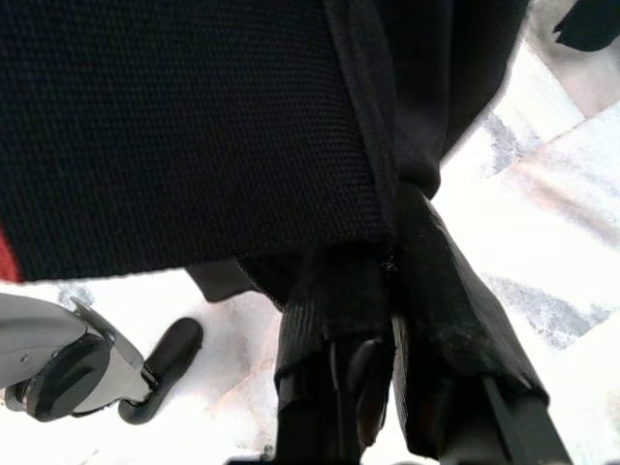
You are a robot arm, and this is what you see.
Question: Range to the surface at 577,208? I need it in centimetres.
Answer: 73.8 cm

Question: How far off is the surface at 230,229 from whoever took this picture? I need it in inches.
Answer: 2.4 in

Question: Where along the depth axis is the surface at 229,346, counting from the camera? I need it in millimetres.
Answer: 683 mm

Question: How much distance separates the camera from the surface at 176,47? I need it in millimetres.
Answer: 57 mm

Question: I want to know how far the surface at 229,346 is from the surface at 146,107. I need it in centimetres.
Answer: 67.6 cm

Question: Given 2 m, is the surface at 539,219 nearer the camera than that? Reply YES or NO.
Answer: YES

